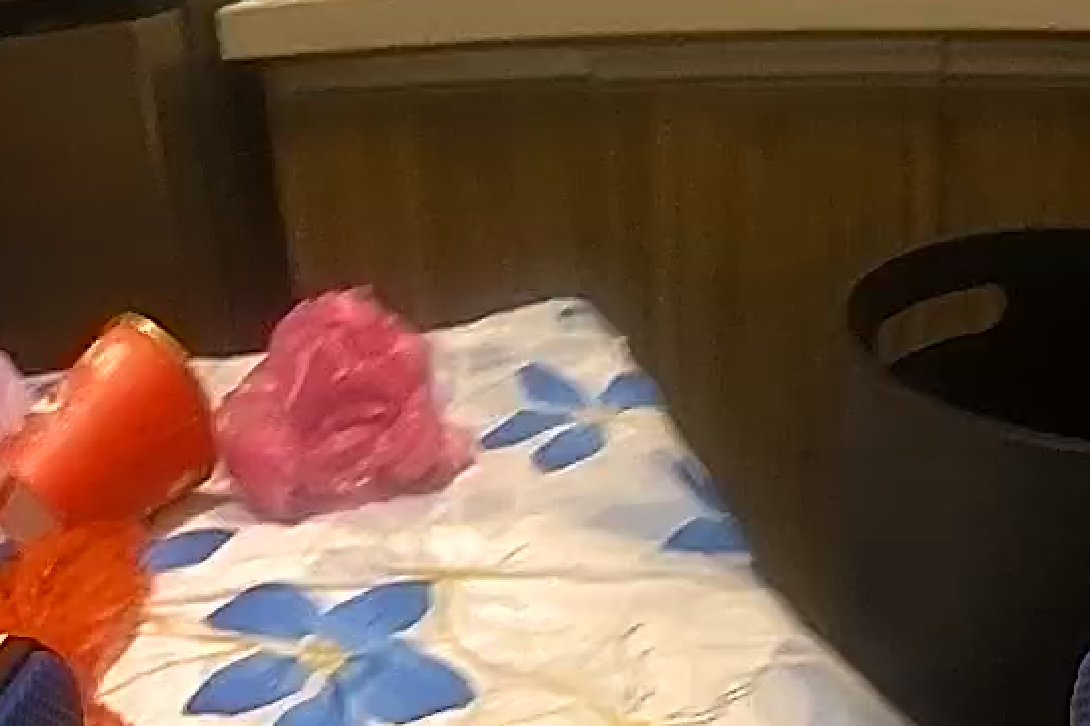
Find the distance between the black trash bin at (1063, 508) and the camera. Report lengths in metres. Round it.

0.33 metres.

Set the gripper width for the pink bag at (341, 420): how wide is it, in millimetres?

92 millimetres.

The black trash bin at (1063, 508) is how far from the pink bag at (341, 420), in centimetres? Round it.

28 centimetres.

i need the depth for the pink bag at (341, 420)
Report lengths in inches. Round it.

19 inches.

